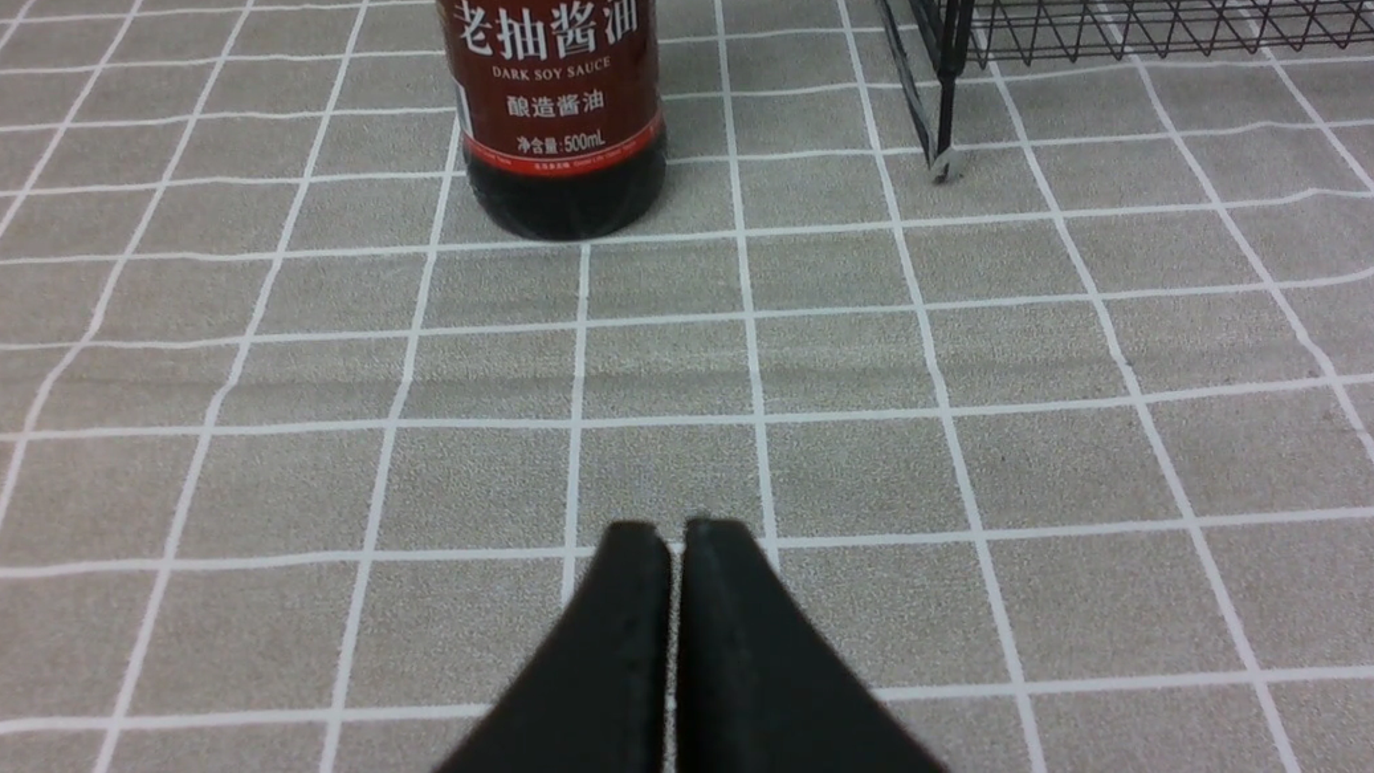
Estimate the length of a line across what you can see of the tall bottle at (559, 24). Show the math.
Physical span ≈ 5.9 cm
Edge pixels: (443, 32), (654, 19)
Span in pixels = √((654 − 443)² + (32 − 19)²) = 211 px
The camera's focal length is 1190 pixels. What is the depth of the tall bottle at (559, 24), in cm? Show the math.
Distance from the camera = focal length × physical span / span in pixels = 1190 × 5.9 / 211 = 33.3 cm
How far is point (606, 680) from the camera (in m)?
0.09
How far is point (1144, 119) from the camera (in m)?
0.40
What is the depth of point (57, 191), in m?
0.40
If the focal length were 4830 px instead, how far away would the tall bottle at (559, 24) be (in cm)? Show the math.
Distance from the camera = focal length × physical span / span in pixels = 4830 × 5.9 / 211 = 135.1 cm
